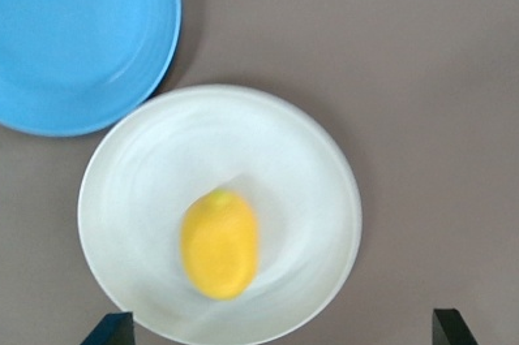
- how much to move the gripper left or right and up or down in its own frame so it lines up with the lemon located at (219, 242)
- left: 5.9cm, down: 4.3cm
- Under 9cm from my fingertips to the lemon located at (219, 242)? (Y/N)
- N
